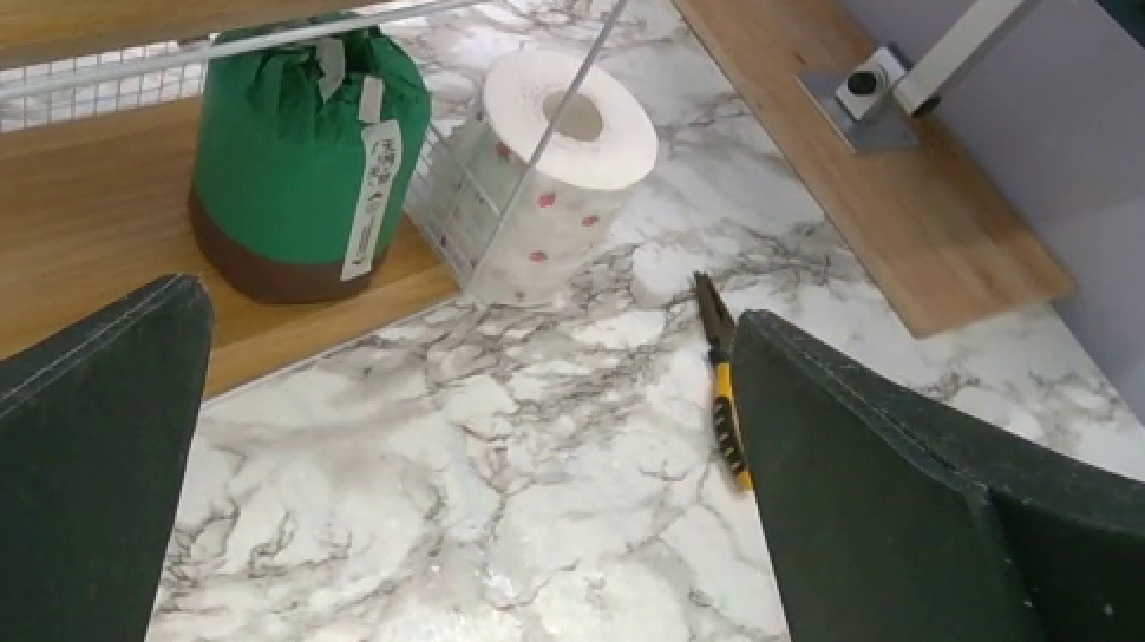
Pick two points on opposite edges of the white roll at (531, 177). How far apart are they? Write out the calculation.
Actual size ≈ 10.4 cm
Opposite edges: (458, 127), (607, 230)
Apparent size = √((607 − 458)² + (230 − 127)²) = 181 px
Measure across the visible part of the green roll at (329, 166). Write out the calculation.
Actual size ≈ 10.8 cm
Opposite edges: (199, 148), (411, 178)
Apparent size = √((411 − 199)² + (178 − 148)²) = 214 px
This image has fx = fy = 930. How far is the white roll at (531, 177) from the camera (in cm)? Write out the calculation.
Distance = focal length × actual size / apparent size = 930 × 10.4 / 181 = 53.4 cm
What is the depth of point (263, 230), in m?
0.46
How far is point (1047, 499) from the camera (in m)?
0.07
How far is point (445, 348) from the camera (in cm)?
54.1
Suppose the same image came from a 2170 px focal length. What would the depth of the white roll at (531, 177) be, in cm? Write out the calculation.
Distance = focal length × actual size / apparent size = 2170 × 10.4 / 181 = 124.7 cm
